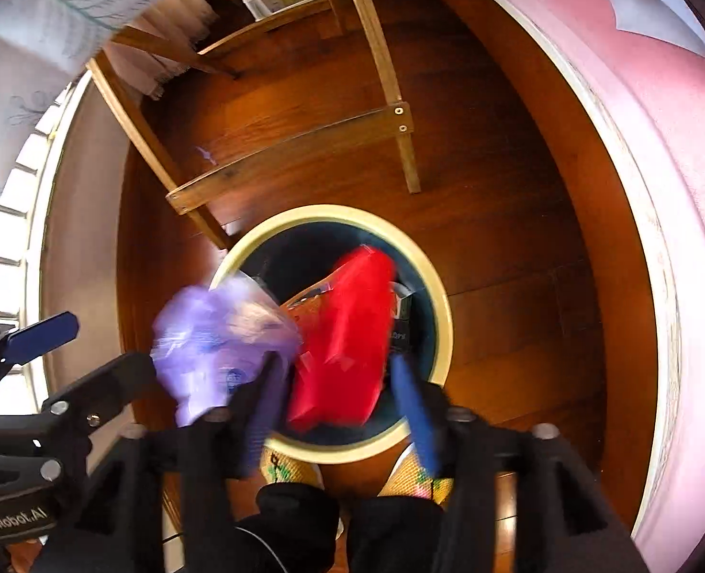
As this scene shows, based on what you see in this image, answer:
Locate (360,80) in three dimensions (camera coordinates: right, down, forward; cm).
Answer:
(2.3, -48.2, 56.7)

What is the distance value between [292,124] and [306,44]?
316 mm

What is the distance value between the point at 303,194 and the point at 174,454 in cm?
52.1

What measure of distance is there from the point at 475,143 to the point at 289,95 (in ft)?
1.48

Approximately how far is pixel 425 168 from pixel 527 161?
207mm

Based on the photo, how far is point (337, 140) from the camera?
1.190 ft

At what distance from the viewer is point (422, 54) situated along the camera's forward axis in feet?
1.72

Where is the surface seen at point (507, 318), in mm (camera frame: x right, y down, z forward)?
(260, 54, 441)

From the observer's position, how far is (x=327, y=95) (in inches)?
22.74

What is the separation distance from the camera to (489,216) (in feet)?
1.51

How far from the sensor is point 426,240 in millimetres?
480

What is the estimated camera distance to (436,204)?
0.48 metres

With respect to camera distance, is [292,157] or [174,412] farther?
[174,412]

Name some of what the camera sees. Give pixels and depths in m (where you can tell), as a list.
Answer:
- bin (440, 313): 0.243 m
- purple bag (215, 342)
- red wrapper (349, 342)

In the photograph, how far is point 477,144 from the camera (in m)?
0.47

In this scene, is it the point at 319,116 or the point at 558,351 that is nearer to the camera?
the point at 558,351

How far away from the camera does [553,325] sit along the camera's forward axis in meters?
0.42
